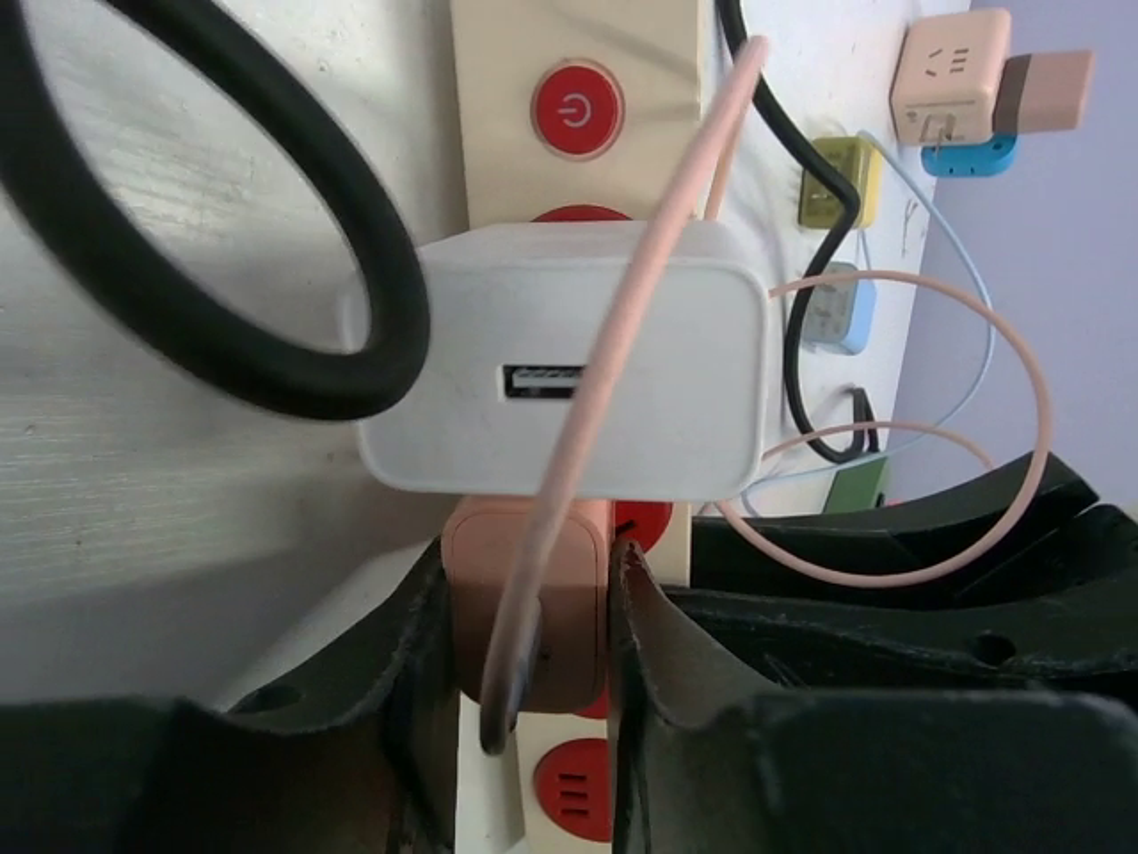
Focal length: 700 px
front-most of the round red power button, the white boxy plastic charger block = The white boxy plastic charger block
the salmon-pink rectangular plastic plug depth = 0.12 metres
